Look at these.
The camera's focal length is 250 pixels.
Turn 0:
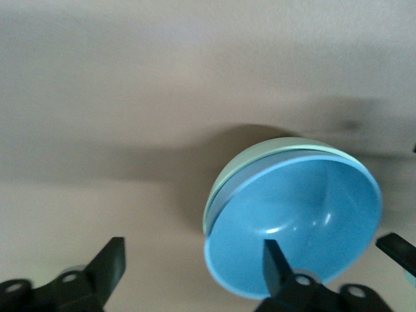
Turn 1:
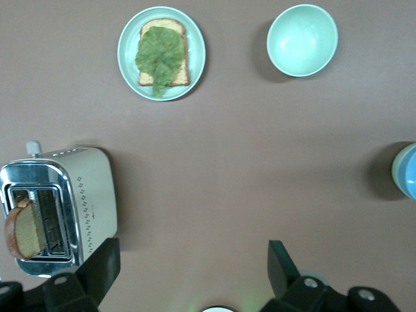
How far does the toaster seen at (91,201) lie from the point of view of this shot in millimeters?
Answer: 540
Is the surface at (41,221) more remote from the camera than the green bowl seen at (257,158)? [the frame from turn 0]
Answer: yes
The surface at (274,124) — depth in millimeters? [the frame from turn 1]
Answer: 586
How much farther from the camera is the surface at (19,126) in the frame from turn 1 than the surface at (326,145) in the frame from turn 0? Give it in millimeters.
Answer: 467
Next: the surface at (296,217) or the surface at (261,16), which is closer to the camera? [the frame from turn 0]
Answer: surface at (261,16)
